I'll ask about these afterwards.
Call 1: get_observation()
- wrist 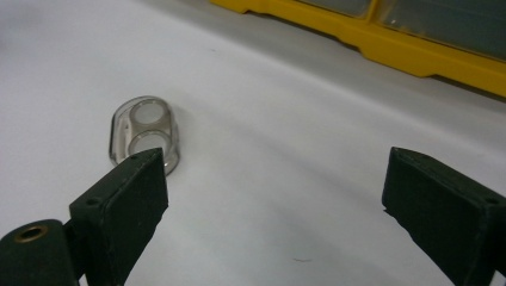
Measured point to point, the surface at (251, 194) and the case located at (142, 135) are 7.9cm apart.
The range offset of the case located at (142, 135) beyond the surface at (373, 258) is 3.4cm.
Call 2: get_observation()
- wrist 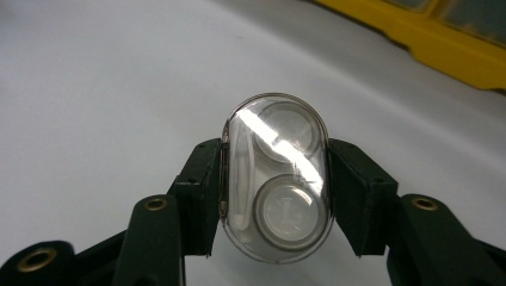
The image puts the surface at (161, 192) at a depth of 15.0cm.
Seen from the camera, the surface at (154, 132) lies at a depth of 17.1cm.
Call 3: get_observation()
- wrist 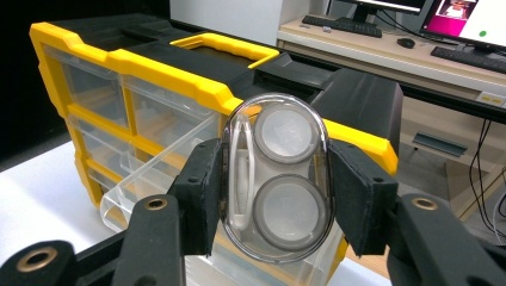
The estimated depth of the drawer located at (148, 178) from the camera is 16.3cm.
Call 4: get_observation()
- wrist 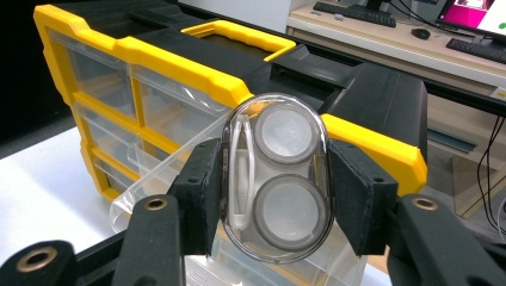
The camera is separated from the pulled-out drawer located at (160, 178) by 14.9cm.
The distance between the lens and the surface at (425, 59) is 107.8cm.
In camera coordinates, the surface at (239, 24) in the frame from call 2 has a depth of 22.7cm.
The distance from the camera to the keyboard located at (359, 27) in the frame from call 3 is 141.8cm.
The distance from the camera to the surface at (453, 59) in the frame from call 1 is 19.0cm.
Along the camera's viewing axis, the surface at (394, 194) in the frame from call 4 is 7.1cm out.
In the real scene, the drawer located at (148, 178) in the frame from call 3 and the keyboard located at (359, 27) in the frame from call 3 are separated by 156.0cm, point to point.
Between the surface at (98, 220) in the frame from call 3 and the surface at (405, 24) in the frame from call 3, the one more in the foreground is the surface at (98, 220) in the frame from call 3.
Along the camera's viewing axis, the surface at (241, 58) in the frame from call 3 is 31.7cm out.
